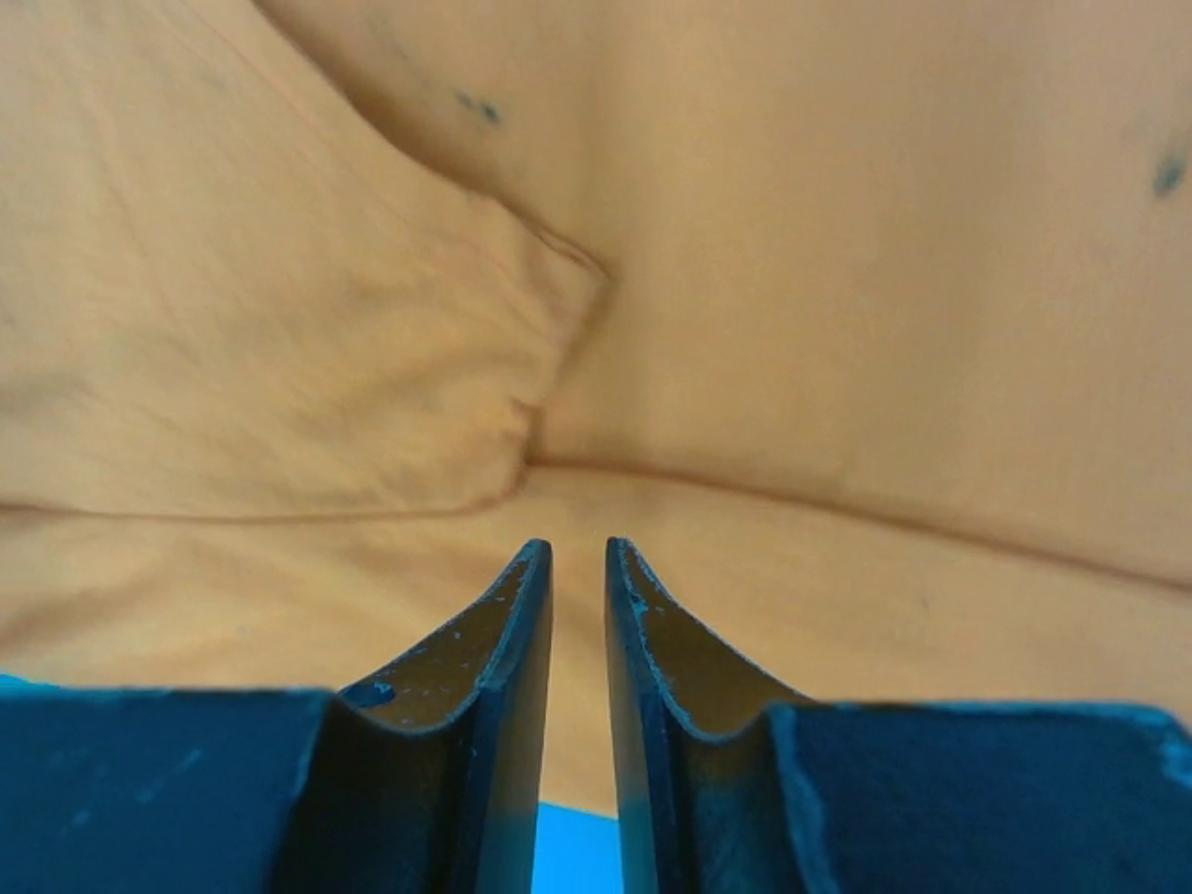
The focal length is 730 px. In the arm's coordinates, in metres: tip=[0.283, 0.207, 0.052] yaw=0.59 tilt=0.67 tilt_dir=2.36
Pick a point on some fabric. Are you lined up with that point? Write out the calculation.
Fabric: at (263, 317)
Going straight down, the gripper lands at: (603, 498)
Offset right in the image: about -0.089 m
Offset up in the image: about 0.045 m
Image right, in the arm's axes = (cos(yaw), sin(yaw)) = (cos(0.59), sin(0.59)) = (0.831, 0.556)
Image up, in the arm's axes = (-sin(yaw), cos(yaw)) = (-0.556, 0.831)
Move = offset right * image right + offset up * image up = -0.089 * (0.831, 0.556) + 0.045 * (-0.556, 0.831) = (-0.099, -0.012) m
Goal = tip + move = (0.283, 0.207) + (-0.099, -0.012) = (0.184, 0.195) m
Length of the move = sqrt((-0.099)^2 + (-0.012)^2) = 0.100 m
Lined up (within 0.02 m)? 0.100 >= 0.02, so no
